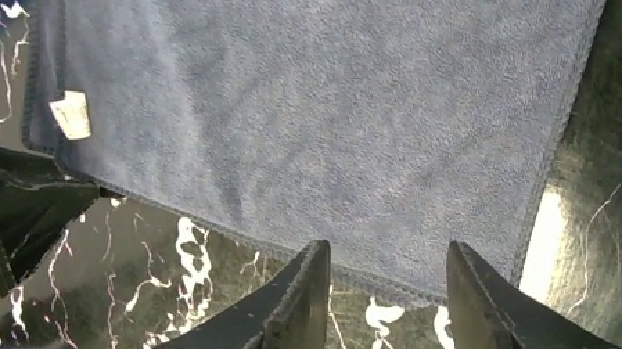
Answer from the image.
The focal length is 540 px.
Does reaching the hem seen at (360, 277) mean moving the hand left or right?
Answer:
Left, judging by the image.
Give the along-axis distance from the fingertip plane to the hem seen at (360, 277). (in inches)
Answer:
2.9 inches more.
